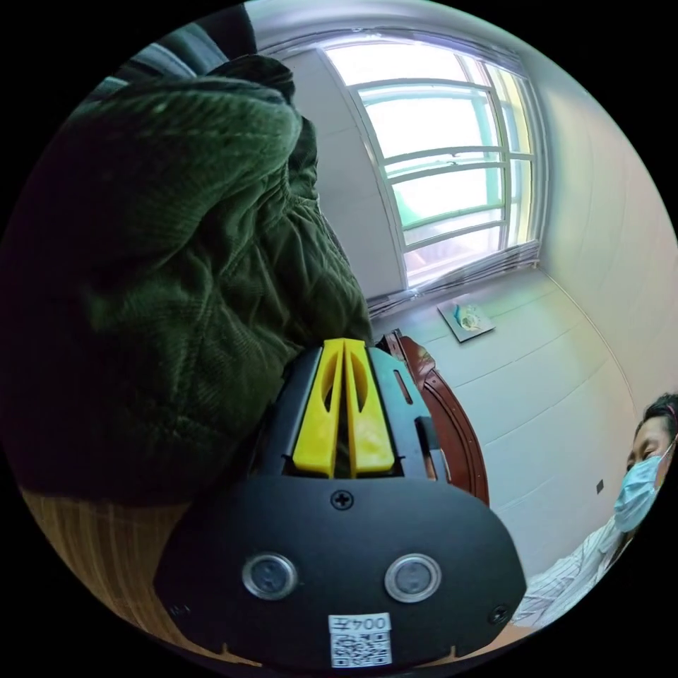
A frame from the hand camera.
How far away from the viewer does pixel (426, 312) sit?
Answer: It's 2.501 metres away.
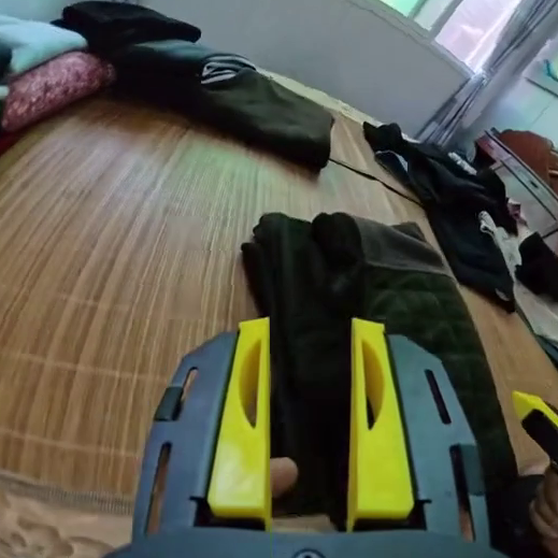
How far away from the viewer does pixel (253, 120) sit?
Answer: It's 0.714 metres away.
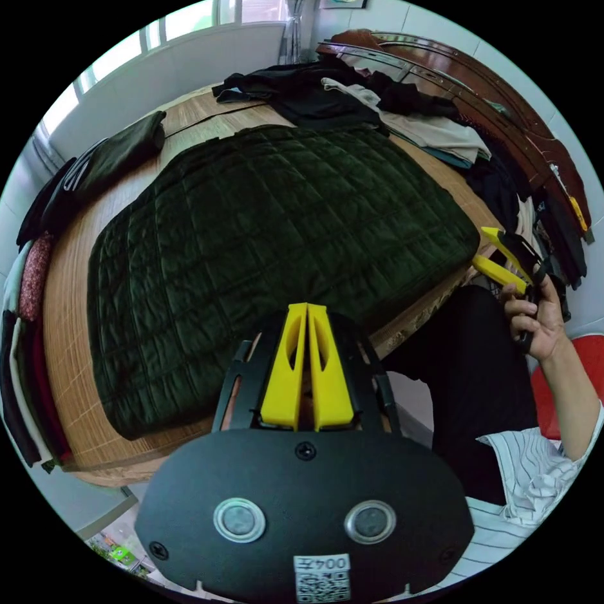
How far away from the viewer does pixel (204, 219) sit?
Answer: It's 0.227 metres away.
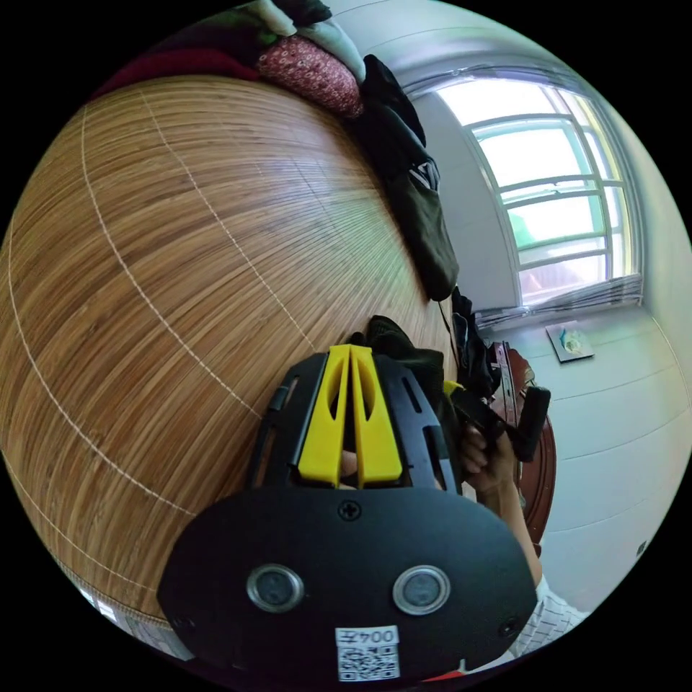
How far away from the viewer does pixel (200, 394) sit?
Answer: It's 0.101 metres away.
